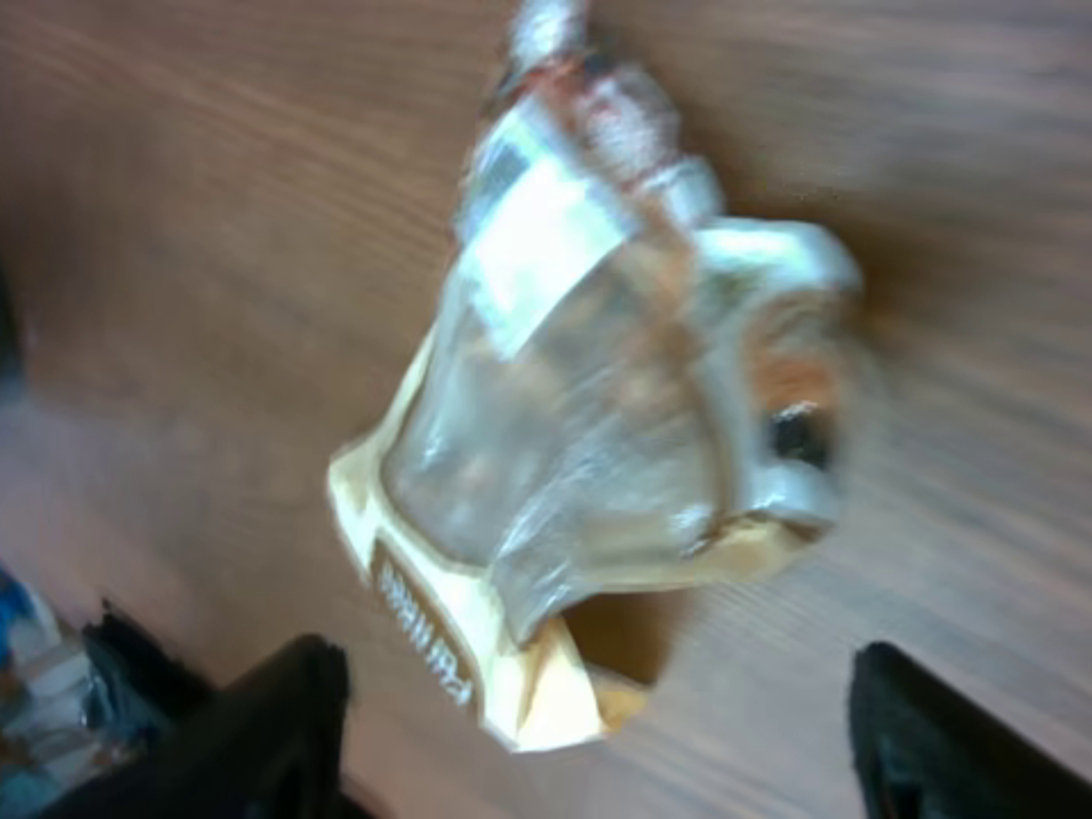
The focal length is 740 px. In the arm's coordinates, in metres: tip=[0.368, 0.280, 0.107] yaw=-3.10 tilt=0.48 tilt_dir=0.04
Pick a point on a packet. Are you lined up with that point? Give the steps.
Packet: pixel (547, 385)
Spot straight below the gripper: (770, 457)
Gap right in the image ≈ -0.057 m
Gap up in the image ≈ 0.003 m
Image right, in the arm's axes = (cos(yaw), sin(yaw)) = (cos(-3.10), sin(-3.10)) = (-0.999, -0.042)
Image up, in the arm's axes = (-sin(yaw), cos(yaw)) = (0.042, -0.999)
Move = gap right · image right + gap up · image up = -0.057 · (-0.999, -0.042) + 0.003 · (0.042, -0.999) = (0.057, -0.001) m
New position = tip + move = (0.368, 0.280) + (0.057, -0.001) = (0.425, 0.279) m
Distance to move = √(0.057² + (-0.001)²) = 0.057 m
Lined up (within 0.02 m)? 0.057 ≥ 0.02, so no
